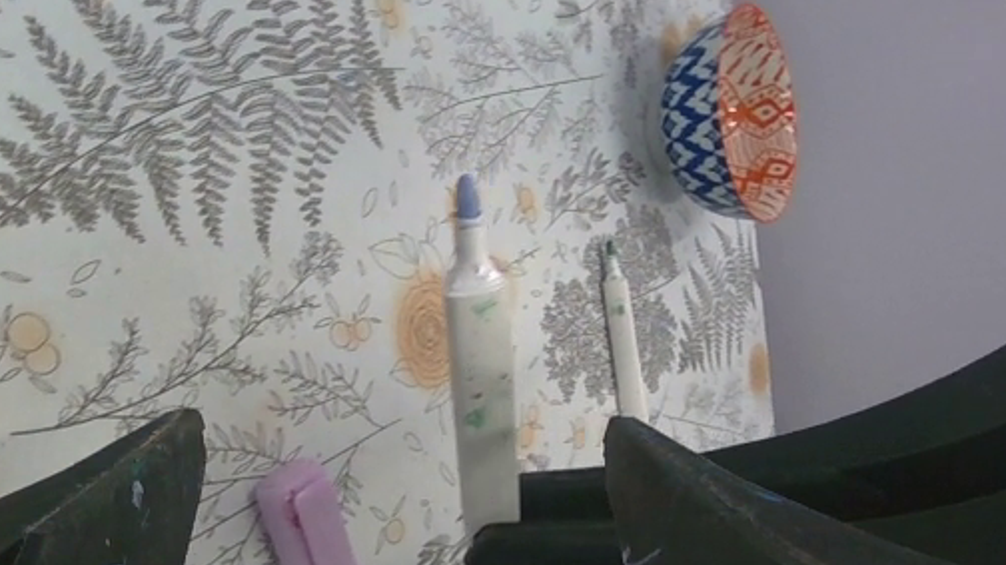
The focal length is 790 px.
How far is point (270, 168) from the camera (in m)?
0.250
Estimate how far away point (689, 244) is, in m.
0.486
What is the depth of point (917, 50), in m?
0.522
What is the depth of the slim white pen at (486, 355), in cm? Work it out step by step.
Physical size ≈ 1.2 cm
Edge pixels: (449, 358), (511, 353)
Size in the image = √((511 − 449)² + (358 − 353)²) = 62 px
Distance = focal length × physical size ÷ size in the image = 790 × 1.2 ÷ 62 = 15.3 cm
